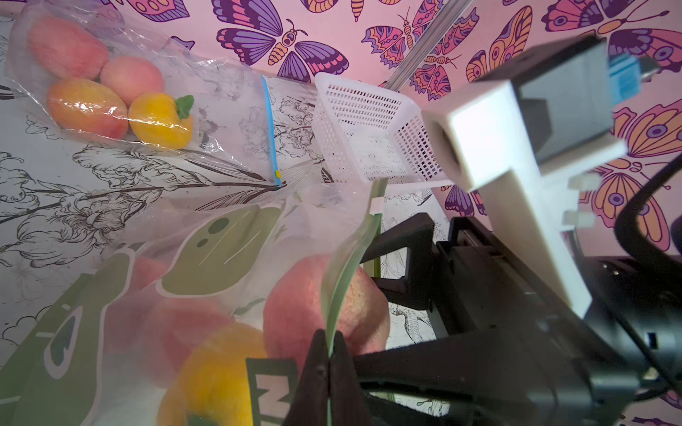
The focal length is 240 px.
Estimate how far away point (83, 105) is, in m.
0.27
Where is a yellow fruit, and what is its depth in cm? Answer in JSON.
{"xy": [157, 125], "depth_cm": 30.3}
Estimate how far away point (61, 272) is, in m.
0.24
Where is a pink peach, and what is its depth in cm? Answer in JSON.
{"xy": [131, 76], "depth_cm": 31.1}
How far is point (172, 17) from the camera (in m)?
0.42
